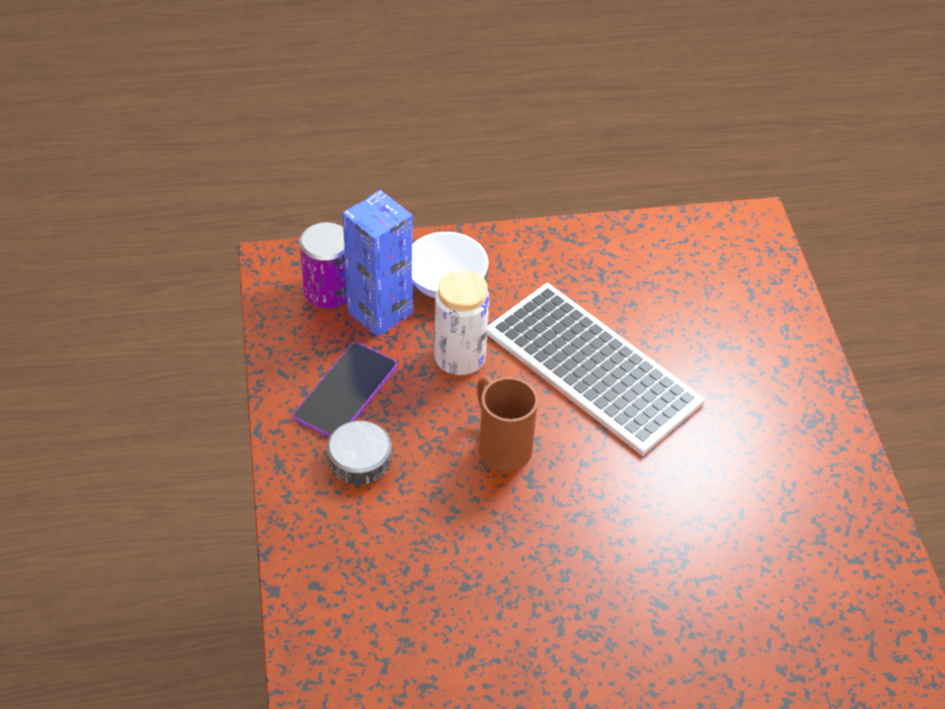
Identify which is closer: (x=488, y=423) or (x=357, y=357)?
(x=488, y=423)

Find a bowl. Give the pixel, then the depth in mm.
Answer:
(444, 259), 2127 mm

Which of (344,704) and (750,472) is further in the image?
(750,472)

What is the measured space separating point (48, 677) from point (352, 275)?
109.3 cm

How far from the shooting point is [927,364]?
122.93 inches

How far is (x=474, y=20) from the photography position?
3866 mm

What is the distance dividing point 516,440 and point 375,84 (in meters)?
2.032

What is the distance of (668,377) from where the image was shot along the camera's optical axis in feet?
6.508

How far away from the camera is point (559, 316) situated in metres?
2.051

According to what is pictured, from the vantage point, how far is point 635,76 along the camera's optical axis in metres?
3.732

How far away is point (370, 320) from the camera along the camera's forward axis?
202.5cm

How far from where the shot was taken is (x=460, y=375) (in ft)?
6.549

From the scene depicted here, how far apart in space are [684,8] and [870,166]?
2.457 feet

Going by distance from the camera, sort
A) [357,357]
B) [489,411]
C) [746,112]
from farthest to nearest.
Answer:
[746,112], [357,357], [489,411]

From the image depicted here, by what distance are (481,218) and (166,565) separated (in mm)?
1147

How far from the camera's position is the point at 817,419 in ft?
6.447

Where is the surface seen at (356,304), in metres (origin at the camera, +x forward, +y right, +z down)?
(2.031, -0.165, -0.071)

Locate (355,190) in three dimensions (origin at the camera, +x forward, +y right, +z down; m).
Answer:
(3.422, -0.281, -0.395)

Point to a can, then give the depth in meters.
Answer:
(359, 452), 1.862 meters
